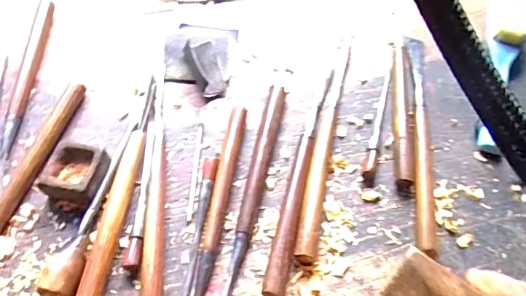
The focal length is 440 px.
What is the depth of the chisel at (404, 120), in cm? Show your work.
Endpoints: (400, 46), (404, 196)
Physical span ≈ 15.5 cm
Span in pixels = √((404 - 400)² + (196 - 46)²) = 150 px
Depth = focal length · physical span / span in pixels = 440 · 15.5 / 150 = 45.5 cm
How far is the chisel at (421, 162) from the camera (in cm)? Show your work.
Endpoints: (416, 40), (427, 255)
Physical span ≈ 21.3 cm
Span in pixels = √((427 - 416)² + (255 - 40)²) = 215 px
Depth = focal length · physical span / span in pixels = 440 · 21.3 / 215 = 43.6 cm
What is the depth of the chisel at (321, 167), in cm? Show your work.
Endpoints: (344, 49), (308, 265)
Physical span ≈ 21.3 cm
Span in pixels = √((344 - 308)² + (265 - 49)²) = 219 px
Depth = focal length · physical span / span in pixels = 440 · 21.3 / 219 = 42.8 cm
